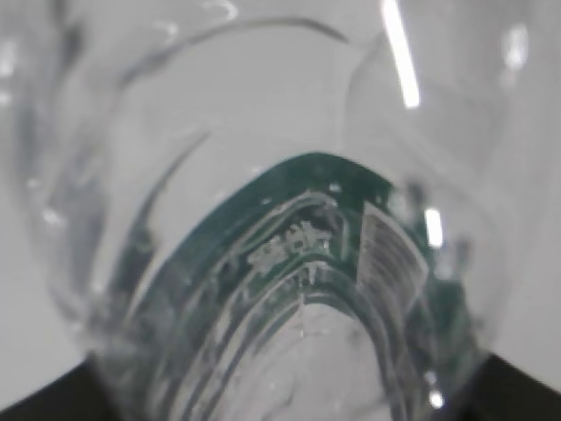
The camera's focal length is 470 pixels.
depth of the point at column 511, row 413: 6.3 cm
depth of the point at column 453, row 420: 7.1 cm
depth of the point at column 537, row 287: 32.5 cm
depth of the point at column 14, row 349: 37.4 cm
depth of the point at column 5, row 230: 32.4 cm
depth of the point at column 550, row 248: 32.7 cm
